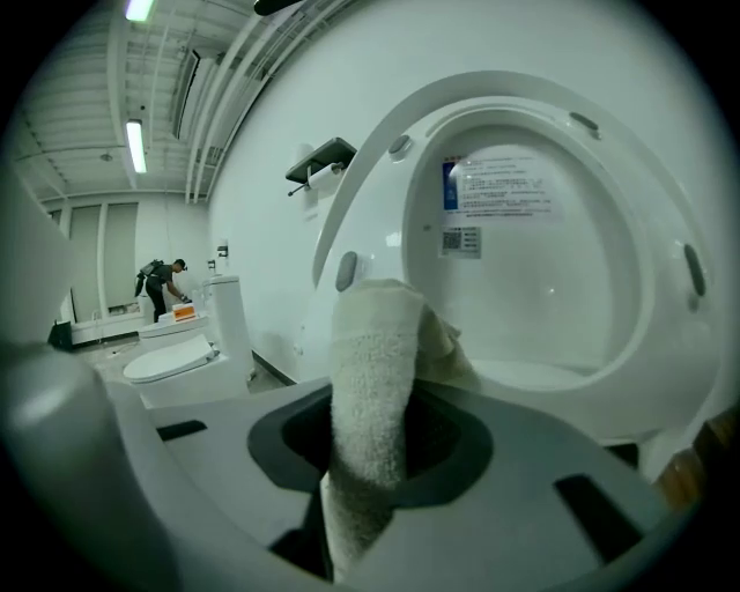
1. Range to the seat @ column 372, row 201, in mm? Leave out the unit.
178
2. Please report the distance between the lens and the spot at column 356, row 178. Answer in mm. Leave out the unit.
211
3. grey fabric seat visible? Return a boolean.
False
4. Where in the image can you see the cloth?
column 375, row 383
